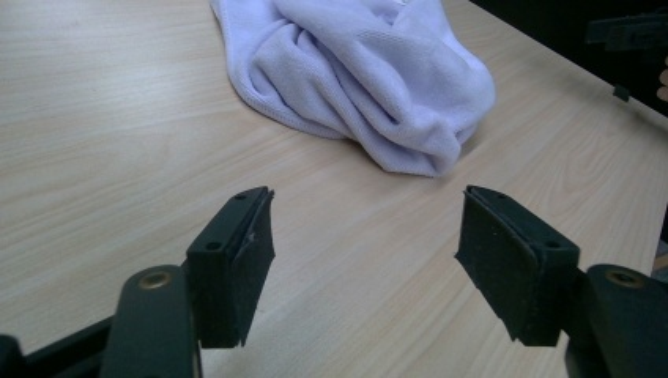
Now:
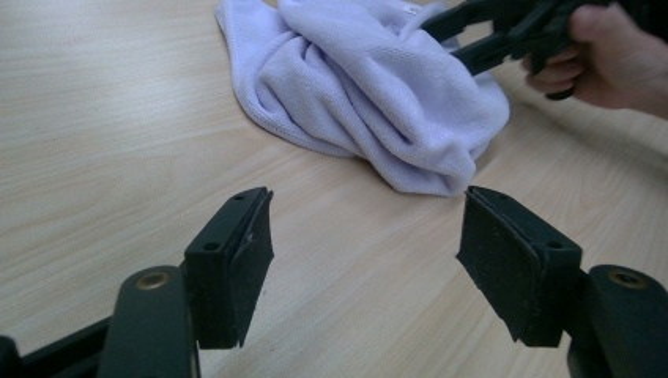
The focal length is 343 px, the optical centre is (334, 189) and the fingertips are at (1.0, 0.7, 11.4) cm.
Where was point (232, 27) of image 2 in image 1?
[227, 15]
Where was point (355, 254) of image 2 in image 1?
[343, 228]
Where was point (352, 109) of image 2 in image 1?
[341, 91]
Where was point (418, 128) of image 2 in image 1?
[404, 108]
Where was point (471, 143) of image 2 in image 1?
[457, 125]
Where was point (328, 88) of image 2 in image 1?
[319, 71]
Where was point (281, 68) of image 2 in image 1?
[273, 52]
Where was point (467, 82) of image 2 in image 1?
[453, 67]
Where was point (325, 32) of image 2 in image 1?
[316, 17]
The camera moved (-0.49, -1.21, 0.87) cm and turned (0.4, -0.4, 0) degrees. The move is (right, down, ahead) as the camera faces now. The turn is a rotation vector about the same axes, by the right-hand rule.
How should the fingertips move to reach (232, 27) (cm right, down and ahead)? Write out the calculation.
In image 1: (227, 15)
Lens distortion: small
Without the rotation = (227, 15) rotated by (-0.4, 0.4, 0) degrees = (230, 18)
Parallax in y = 18 - 27 = -9 px, too small to triangulate
Depth ~ 27.9 cm
Right of the camera = (x - centre x) * depth / focal length = (232 - 334) * 27.9 / 343 = -8.3 cm
Down from the camera = (y - centre y) * depth / focal length = (27 - 189) * 27.9 / 343 = -13.2 cm
Offset = (right, down, depth) - fingertips = (-8.3, -13.2, 27.9) - (1.0, 0.7, 11.4) = (-9.3, -13.9, 16.5) cm
Between the fingers? no
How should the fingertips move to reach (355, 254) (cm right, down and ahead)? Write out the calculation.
In image 1: (343, 228)
Lens distortion: small
Without the rotation = (343, 228) rotated by (-0.4, 0.4, 0) degrees = (345, 230)
Parallax in y = 230 - 254 = -24 px
Pixels from centre = 230 - 189 = 41 px
Depth = (focal length * move down - pixels from centre * move ahead) / parallax = (343 * (-1.21) - 41 * 0.87) / (-24) = (-415.03 - 35.67) / (-24) = -450.7 / (-24) = 18.8 cm
Right of the camera = (x - centre x) * depth / focal length = (355 - 334) * 18.8 / 343 = 1.2 cm
Down from the camera = (y - centre y) * depth / focal length = (254 - 189) * 18.8 / 343 = 3.6 cm
Offset = (right, down, depth) - fingertips = (1.2, 3.6, 18.8) - (1.0, 0.7, 11.4) = (0.2, 2.9, 7.4) cm
Between the fingers? no
